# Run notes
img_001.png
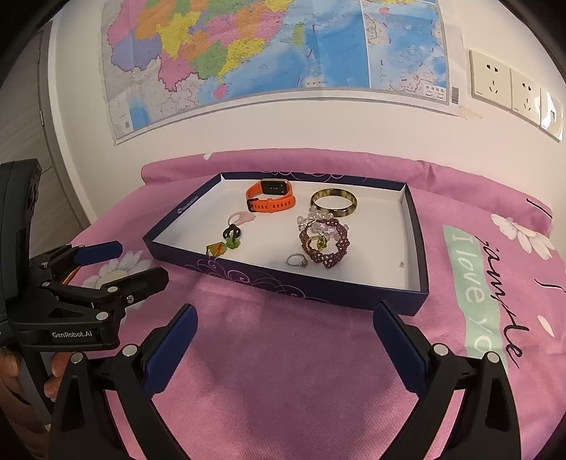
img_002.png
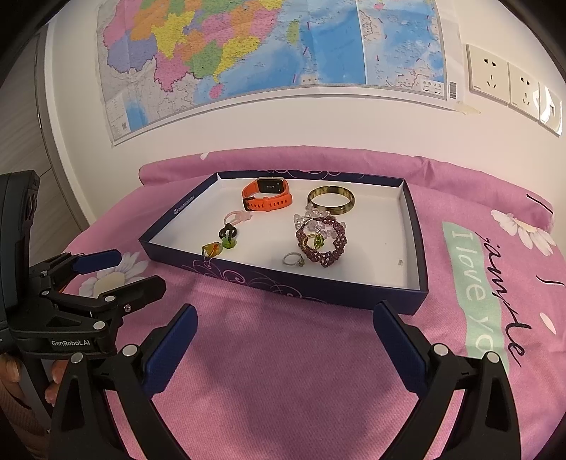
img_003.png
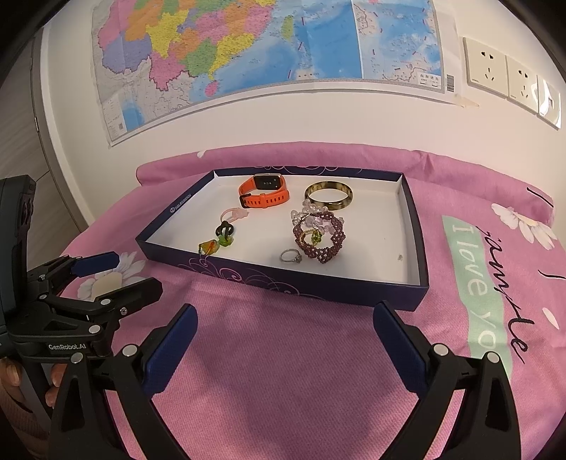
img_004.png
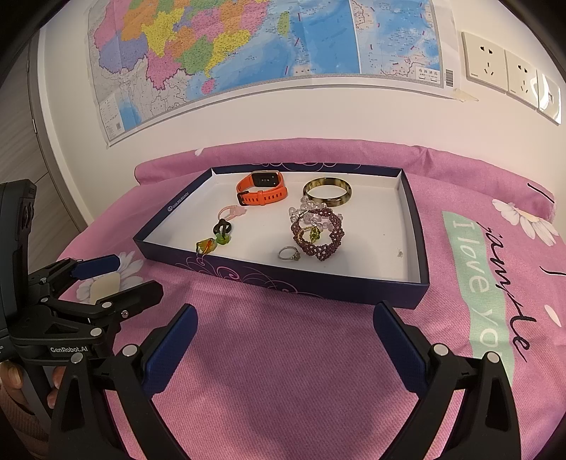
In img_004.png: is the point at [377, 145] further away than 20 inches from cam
No

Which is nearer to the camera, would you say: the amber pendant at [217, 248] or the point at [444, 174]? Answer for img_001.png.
Pretty sure it's the amber pendant at [217, 248].

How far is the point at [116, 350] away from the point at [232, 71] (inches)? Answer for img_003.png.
Roughly 17.5 inches in a straight line.

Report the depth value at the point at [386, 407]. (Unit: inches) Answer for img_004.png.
Estimated at 3.6 inches.

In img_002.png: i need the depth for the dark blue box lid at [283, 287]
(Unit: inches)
Roughly 6.7 inches from the viewpoint.

